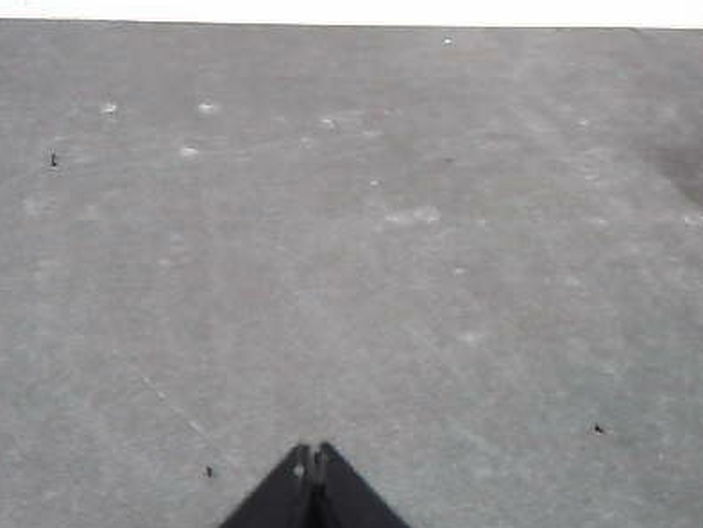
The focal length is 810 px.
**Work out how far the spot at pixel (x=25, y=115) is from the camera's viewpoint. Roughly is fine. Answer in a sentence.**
Its depth is about 0.50 m.

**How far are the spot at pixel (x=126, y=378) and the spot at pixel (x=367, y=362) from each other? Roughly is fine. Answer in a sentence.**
I'd say 0.09 m.

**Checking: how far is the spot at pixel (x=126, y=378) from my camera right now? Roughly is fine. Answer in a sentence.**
It's 0.30 m away.

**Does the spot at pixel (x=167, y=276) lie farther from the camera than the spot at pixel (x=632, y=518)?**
Yes.

